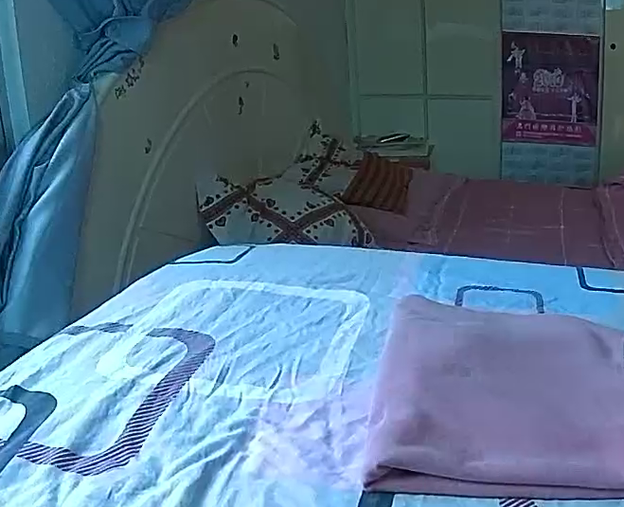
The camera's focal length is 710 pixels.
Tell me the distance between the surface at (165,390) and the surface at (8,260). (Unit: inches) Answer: 20.6 in
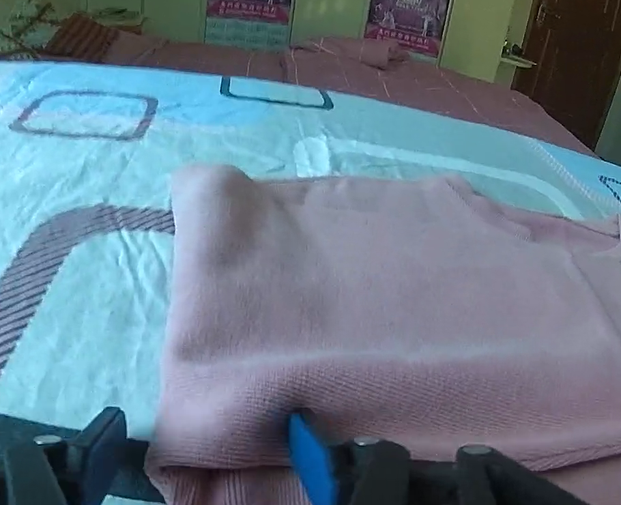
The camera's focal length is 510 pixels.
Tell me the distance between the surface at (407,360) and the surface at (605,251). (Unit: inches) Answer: 10.3 in
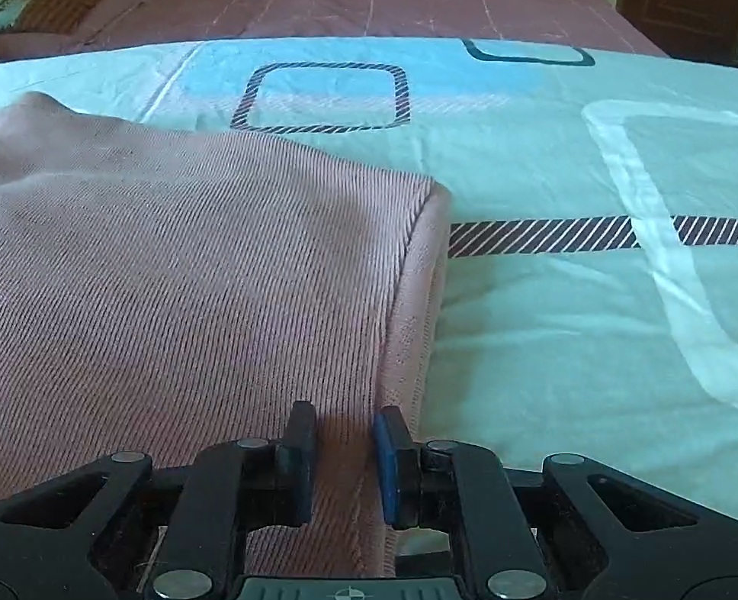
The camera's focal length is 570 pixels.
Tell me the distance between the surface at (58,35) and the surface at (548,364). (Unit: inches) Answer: 66.3 in
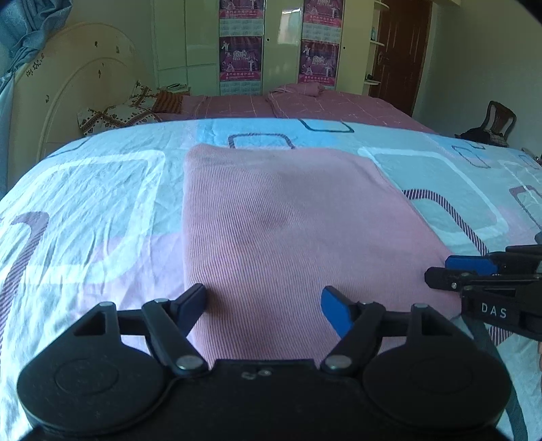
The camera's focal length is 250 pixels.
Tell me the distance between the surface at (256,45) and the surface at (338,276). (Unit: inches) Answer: 96.3 in
